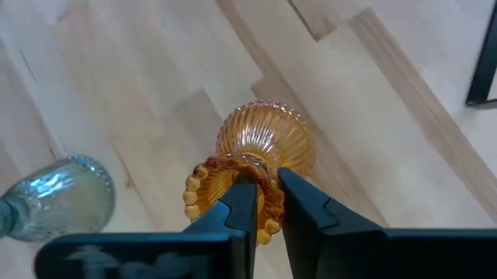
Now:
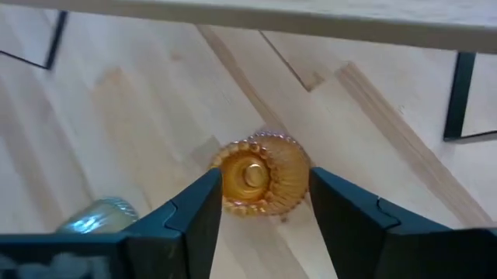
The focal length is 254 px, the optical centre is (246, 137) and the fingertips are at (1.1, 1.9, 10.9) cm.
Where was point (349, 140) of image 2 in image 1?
[359, 102]
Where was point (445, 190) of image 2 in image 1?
[460, 159]
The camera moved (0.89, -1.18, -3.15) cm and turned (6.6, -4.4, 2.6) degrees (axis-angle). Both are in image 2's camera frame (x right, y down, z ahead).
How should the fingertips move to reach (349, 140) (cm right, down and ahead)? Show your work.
In image 1: (359, 102)
Lens distortion: small
Corrected for the turn = (359, 102) rotated by (-6.6, 4.4, -2.6) degrees = (381, 125)
Shift in x = 381 − 349 = 32 px
Pixels from centre = 381 − 246 = 135 px
Depth = (focal length × move right − pixels from centre × move ahead) / shift = (254 × 0.89 − 135 × (-3.15)) / 32 = (226.06 − (-425.25)) / 32 = 651.31 / 32 = 20.4 cm
Right of the camera = (x − centre x) × depth / focal length = (349 − 246) × 20.4 / 254 = 8.3 cm
Down from the camera = (y − centre y) × depth / focal length = (140 − 137) × 20.4 / 254 = 0.2 cm
Offset = (right, down, depth) − fingertips = (8.3, 0.2, 20.4) − (1.1, 1.9, 10.9) = (7.2, -1.7, 9.5) cm
Between the fingers? no
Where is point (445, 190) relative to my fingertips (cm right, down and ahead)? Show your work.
In image 1: (460, 159)
Lens distortion: small
Corrected for the turn = (460, 159) rotated by (-6.6, 4.4, -2.6) degrees = (501, 180)
Shift in x = 501 − 445 = 56 px
Pixels from centre = 501 − 246 = 255 px
Depth = (focal length × move right − pixels from centre × move ahead) / shift = (254 × 0.89 − 255 × (-3.15)) / 56 = (226.06 − (-803.25)) / 56 = 1029.31 / 56 = 18.4 cm
Right of the camera ≈ 14.6 cm
Down from the camera ≈ 3.9 cm
Offset = (right, down, depth) − fingertips = (14.6, 3.9, 18.4) − (1.1, 1.9, 10.9) = (13.5, 2.0, 7.5) cm
Between the fingers? no
